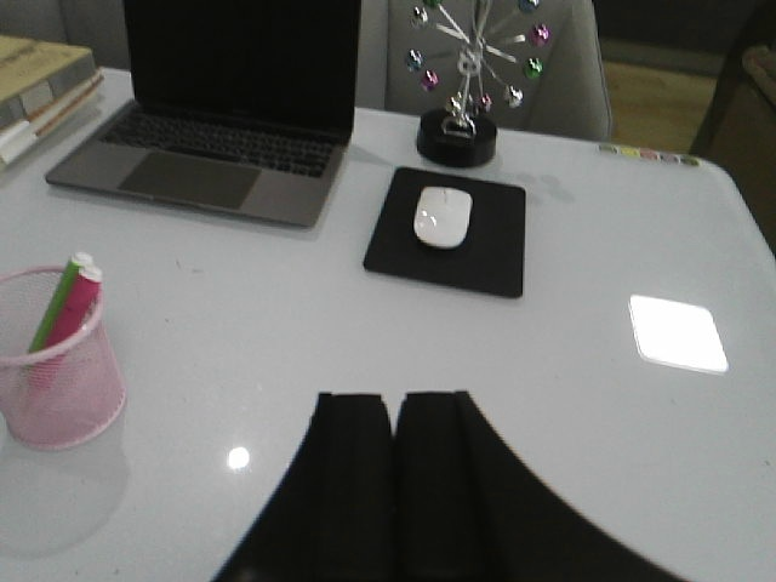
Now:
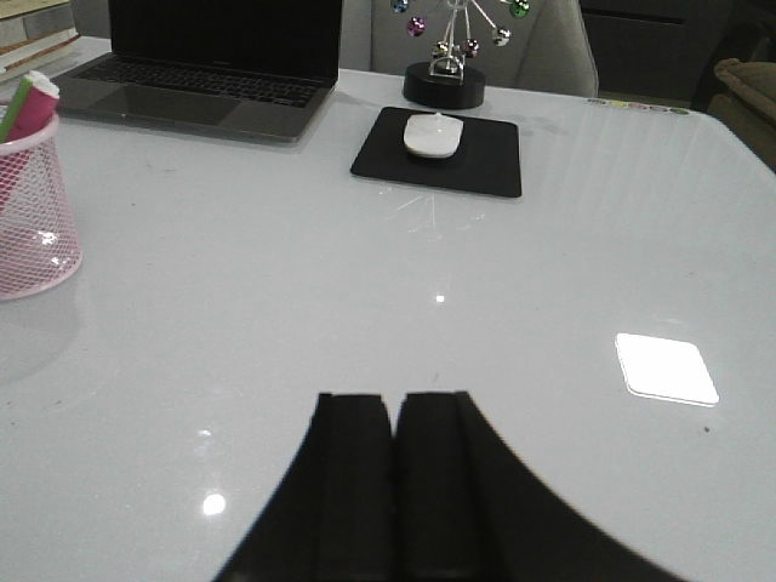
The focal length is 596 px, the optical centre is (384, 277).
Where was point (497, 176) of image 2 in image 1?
[501, 268]
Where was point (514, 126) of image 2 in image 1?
[522, 192]
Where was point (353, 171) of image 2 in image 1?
[365, 265]
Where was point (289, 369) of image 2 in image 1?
hidden
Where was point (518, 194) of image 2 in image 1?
[520, 293]
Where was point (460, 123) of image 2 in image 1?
[469, 199]
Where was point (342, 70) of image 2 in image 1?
[358, 112]
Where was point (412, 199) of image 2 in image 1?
[420, 301]
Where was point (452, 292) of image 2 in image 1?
hidden
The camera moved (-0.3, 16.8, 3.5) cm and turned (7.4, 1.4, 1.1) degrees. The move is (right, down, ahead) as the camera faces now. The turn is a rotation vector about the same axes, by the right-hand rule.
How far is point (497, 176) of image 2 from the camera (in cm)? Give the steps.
In image 1: (501, 268)
Lens distortion: small
With the camera's turn undone = (501, 268) rotated by (-7.4, -1.4, -1.1) degrees = (487, 343)
Shift in y = 343 − 176 = 167 px
Pixels from centre = 343 − 277 = 66 px
Depth = (focal length × move down − pixels from centre × move ahead) ÷ shift = (596 × 16.8 − 66 × 3.5) ÷ 167 = (10012.8 − 231) ÷ 167 = 9781.8 ÷ 167 = 58.6 cm
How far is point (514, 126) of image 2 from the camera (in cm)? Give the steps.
In image 1: (522, 192)
Lens distortion: small
With the camera's turn undone = (522, 192) rotated by (-7.4, -1.4, -1.1) degrees = (505, 267)
Shift in y = 267 − 126 = 141 px
Pixels from centre = 267 − 277 = -10 px
Depth = (focal length × move down − pixels from centre × move ahead) ÷ shift = (596 × 16.8 − (-10) × 3.5) ÷ 141 = (10012.8 − (-35)) ÷ 141 = 10047.8 ÷ 141 = 71.3 cm
